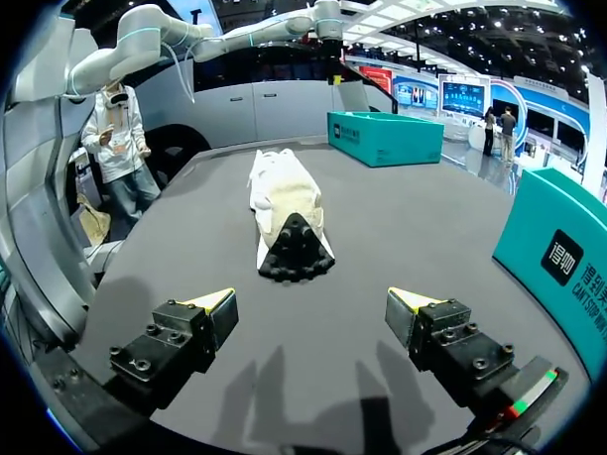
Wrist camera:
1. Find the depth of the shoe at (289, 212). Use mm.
196
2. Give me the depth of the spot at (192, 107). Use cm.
201.2
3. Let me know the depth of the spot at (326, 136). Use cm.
100.9
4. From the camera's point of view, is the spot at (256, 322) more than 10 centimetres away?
yep
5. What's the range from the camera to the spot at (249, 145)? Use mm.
961
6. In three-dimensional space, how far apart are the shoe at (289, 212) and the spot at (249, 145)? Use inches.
35.3
